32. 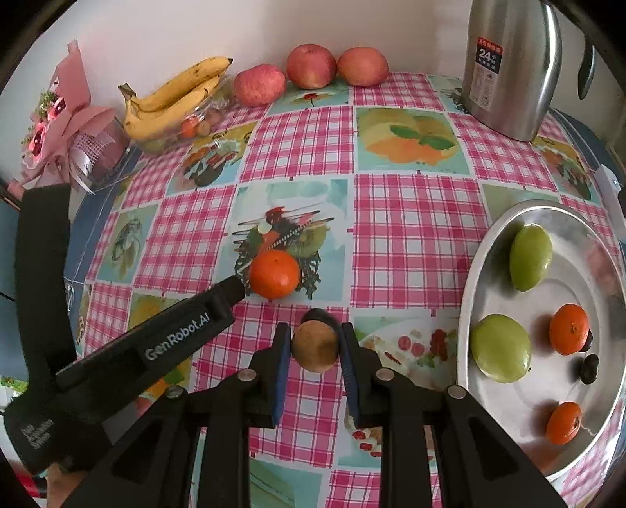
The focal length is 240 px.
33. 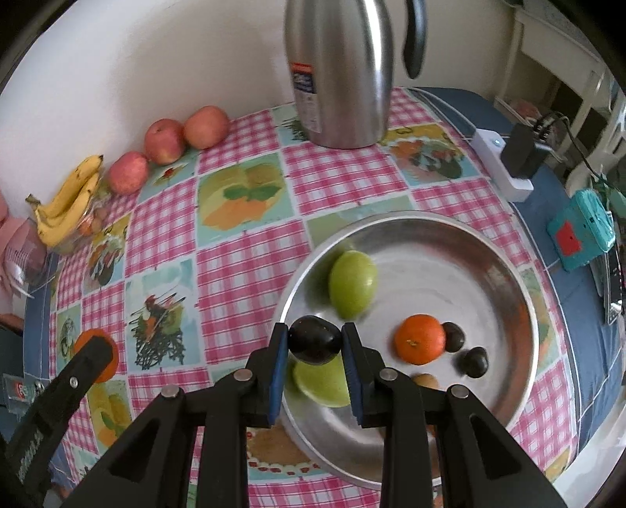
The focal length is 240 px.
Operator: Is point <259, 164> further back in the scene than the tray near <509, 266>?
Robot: Yes.
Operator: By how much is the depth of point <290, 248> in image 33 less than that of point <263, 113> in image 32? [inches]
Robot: 2.3 in.
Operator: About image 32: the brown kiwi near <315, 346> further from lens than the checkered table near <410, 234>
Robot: No.
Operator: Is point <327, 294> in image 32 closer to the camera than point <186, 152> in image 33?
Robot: Yes.
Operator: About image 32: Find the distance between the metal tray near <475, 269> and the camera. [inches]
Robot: ~5.0 in.
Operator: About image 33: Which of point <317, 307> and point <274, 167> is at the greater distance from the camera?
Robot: Point <274, 167>.
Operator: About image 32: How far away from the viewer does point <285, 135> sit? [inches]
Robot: ~9.9 in.
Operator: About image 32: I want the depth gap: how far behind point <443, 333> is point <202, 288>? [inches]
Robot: ~2.2 in.
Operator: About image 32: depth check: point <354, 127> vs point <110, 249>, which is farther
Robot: Point <110, 249>.
